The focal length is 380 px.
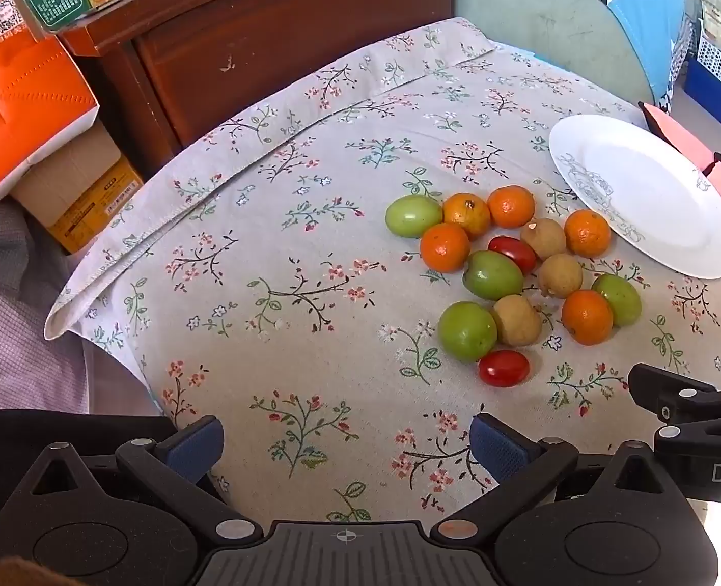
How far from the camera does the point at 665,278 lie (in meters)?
0.215

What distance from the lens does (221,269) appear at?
0.249 m

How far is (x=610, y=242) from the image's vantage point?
21.7 centimetres

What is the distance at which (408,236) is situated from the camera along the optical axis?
0.789ft

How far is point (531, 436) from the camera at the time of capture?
173 mm

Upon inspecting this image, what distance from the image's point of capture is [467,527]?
0.191 ft

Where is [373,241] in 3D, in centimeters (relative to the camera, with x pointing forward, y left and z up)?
(25.0, -0.9, 3.4)

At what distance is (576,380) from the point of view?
18.7cm

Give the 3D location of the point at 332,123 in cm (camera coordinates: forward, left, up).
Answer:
(33.4, 2.5, 16.0)

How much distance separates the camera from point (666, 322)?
0.649ft

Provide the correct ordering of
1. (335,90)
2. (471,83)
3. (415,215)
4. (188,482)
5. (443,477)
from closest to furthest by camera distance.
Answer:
(188,482), (443,477), (415,215), (335,90), (471,83)

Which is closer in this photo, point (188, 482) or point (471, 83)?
point (188, 482)

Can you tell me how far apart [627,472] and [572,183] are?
0.780 ft

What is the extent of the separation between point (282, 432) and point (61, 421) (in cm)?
11.7

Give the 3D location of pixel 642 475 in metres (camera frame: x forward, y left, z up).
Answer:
(0.071, -0.075, -0.045)

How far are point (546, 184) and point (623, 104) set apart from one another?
271 mm

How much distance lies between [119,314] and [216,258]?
0.292 feet

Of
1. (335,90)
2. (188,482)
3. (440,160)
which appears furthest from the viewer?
(335,90)

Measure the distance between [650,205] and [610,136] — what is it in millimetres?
96

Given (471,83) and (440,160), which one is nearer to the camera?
(440,160)

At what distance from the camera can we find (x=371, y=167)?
287 millimetres

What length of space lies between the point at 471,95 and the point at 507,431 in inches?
13.93

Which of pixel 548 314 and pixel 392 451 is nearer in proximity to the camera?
pixel 392 451
